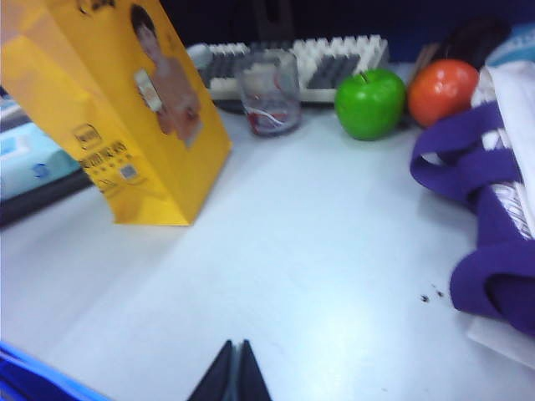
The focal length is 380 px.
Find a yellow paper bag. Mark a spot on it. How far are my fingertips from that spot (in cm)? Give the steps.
Where the fingertips would meet: at (236, 347), depth ≈ 9.6 cm
Yellow paper bag: at (101, 71), depth ≈ 29.3 cm
Forward = object depth − fingertip depth = 29.3 − 9.6 = 19.7 cm
Right of the fingertips ≈ -12.2 cm
Down from the fingertips ≈ -13.5 cm
Distance = √(forward² + right² + down²) = √(19.7² + (-12.2)² + (-13.5)²) = 26.8 cm
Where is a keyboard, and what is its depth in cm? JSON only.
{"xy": [326, 62], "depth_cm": 54.6}
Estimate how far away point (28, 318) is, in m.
0.33
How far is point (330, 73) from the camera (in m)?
0.52
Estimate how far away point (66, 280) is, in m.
0.36
